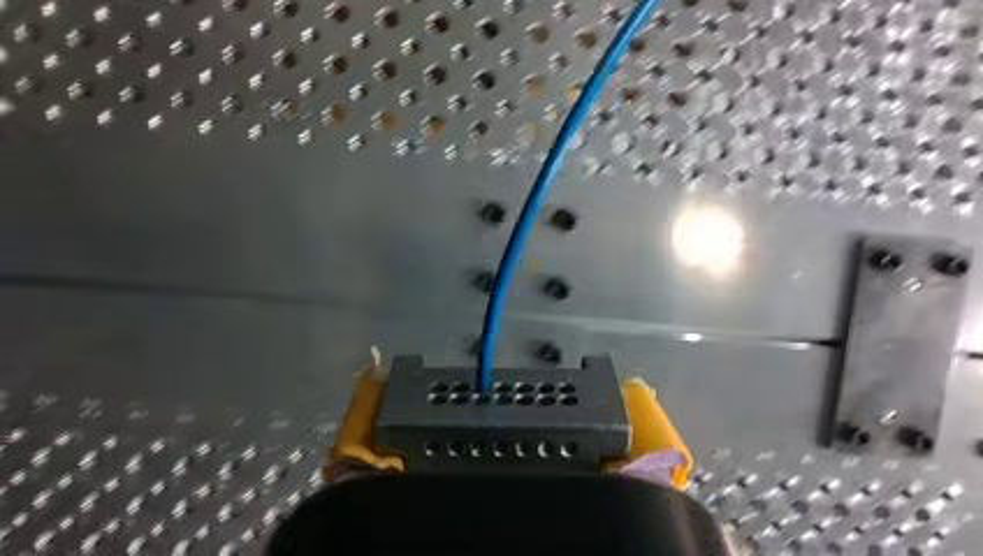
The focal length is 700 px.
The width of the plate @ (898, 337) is 4.8 centimeters.
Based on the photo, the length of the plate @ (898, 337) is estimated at 9.5 centimeters.
